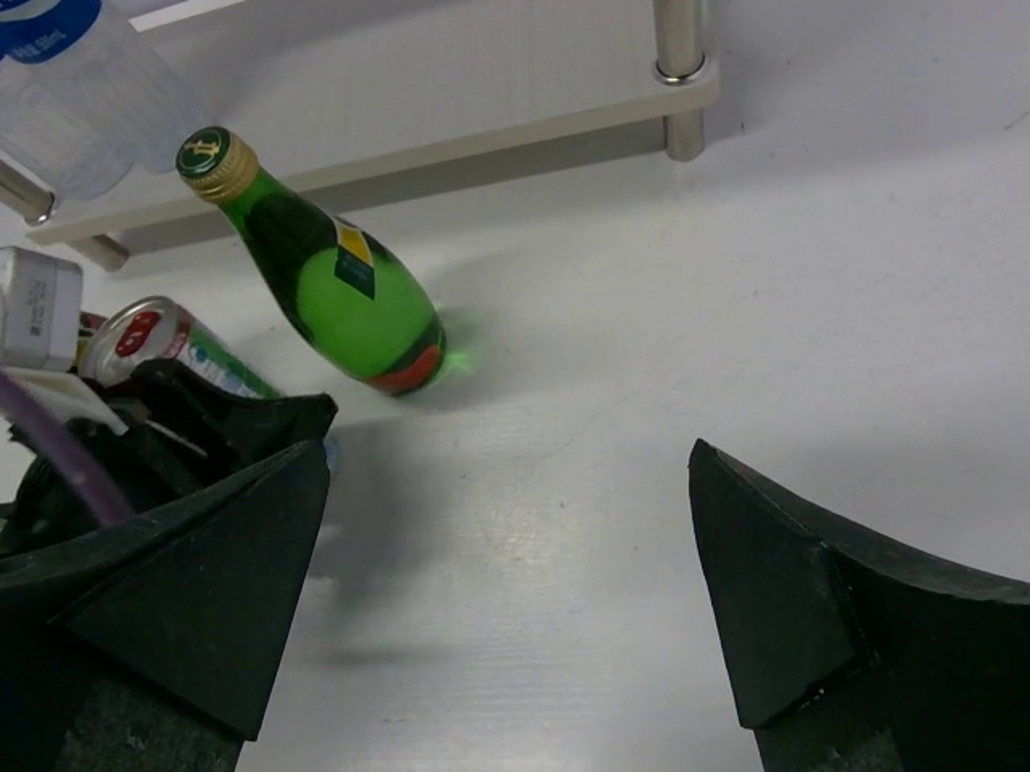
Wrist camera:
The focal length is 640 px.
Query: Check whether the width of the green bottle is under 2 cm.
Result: No
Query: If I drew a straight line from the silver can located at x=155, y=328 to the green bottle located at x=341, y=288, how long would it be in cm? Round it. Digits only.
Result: 8
